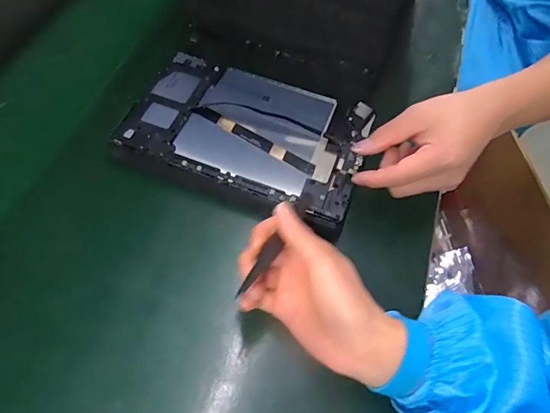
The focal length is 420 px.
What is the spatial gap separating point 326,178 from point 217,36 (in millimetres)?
225

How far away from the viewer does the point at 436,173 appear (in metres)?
0.355

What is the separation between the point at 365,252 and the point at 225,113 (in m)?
0.203

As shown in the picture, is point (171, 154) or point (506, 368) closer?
point (506, 368)

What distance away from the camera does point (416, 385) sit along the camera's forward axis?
29.6 cm

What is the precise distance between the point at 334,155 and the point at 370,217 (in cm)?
7.2

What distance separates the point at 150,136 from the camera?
415mm

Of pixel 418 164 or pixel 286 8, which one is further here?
pixel 286 8

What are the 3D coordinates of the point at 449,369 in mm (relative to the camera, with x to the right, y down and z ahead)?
(120, 112, 288)

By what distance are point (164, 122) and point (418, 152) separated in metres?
0.247

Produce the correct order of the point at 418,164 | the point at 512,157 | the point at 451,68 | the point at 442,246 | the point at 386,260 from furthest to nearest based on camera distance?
1. the point at 442,246
2. the point at 512,157
3. the point at 451,68
4. the point at 386,260
5. the point at 418,164

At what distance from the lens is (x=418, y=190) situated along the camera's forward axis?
37.3 cm

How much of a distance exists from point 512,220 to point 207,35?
56.8 cm

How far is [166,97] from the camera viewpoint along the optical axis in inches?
17.44

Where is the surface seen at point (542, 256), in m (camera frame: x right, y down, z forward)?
(0.422, 0.079, 0.664)

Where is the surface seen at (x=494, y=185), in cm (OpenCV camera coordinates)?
(37.7, -3.6, 72.2)

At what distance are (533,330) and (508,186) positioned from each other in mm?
473

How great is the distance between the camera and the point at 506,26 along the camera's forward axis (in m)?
0.762

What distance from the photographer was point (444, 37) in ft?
1.838

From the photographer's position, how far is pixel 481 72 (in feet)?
2.603

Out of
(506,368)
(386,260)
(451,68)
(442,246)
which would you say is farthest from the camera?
(442,246)

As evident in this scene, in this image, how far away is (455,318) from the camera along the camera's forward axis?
12.05 inches
